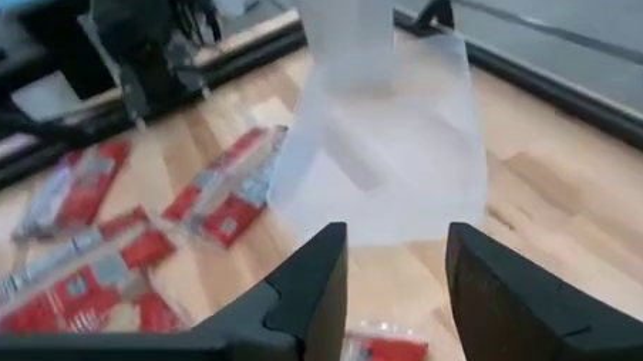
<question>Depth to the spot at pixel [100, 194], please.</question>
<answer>About 23.9 inches from the camera.</answer>
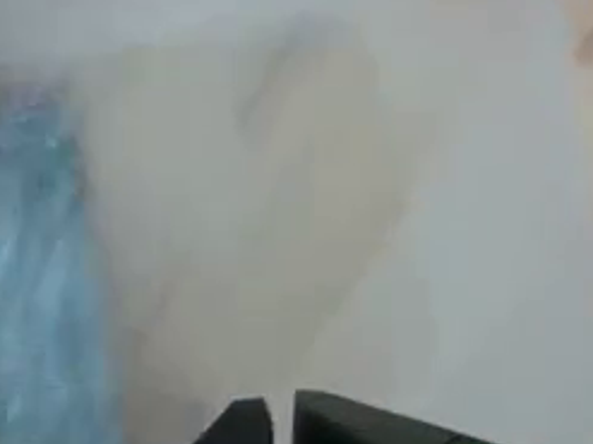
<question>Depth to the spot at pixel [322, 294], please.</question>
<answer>About 8.5 inches from the camera.</answer>
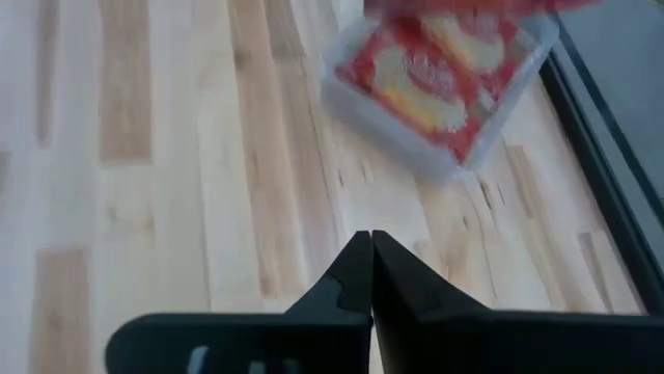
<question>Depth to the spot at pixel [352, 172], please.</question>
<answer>About 14.2 inches from the camera.</answer>
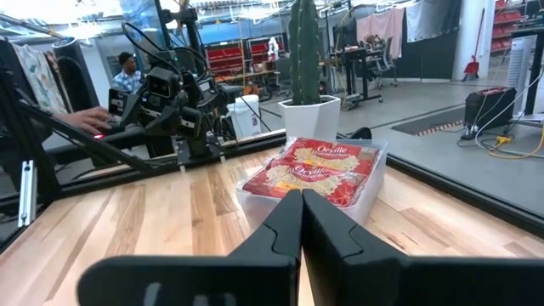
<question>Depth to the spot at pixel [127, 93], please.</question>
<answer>About 21.5 inches from the camera.</answer>
